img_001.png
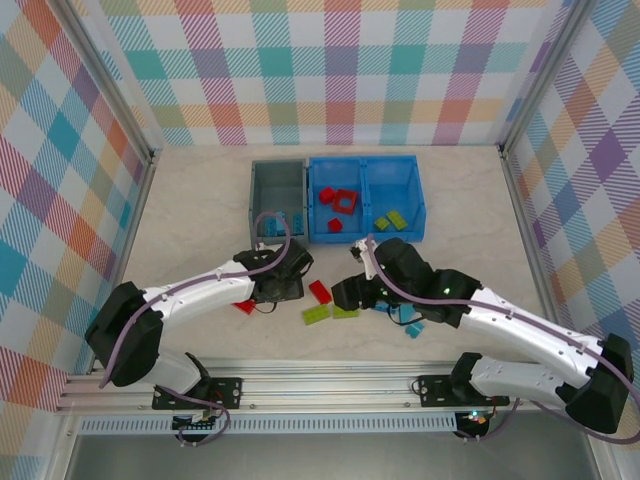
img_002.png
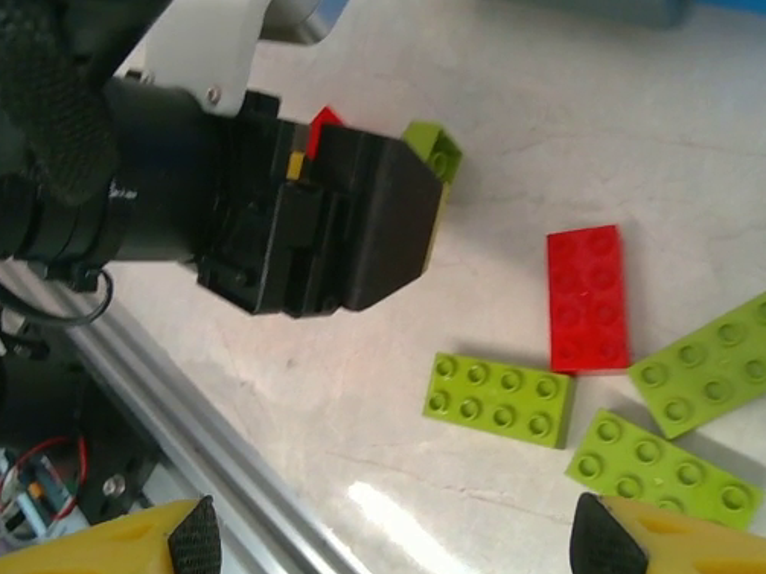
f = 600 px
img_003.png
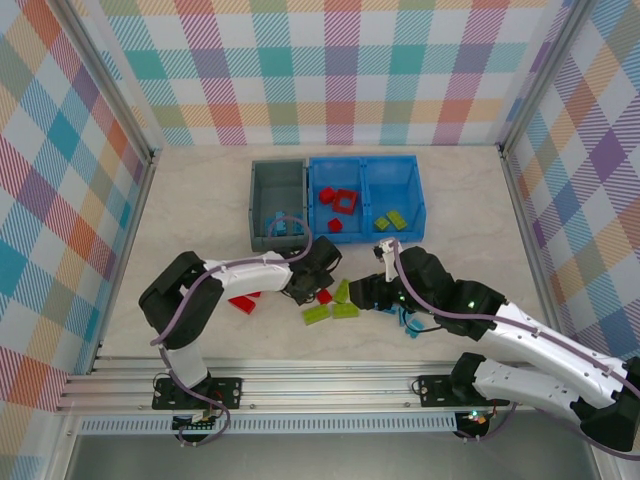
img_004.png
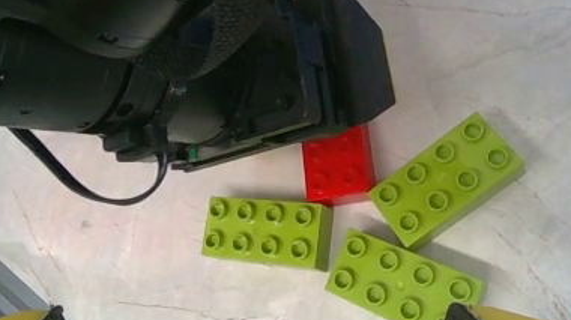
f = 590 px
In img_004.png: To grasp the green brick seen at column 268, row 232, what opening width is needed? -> 3.2 cm
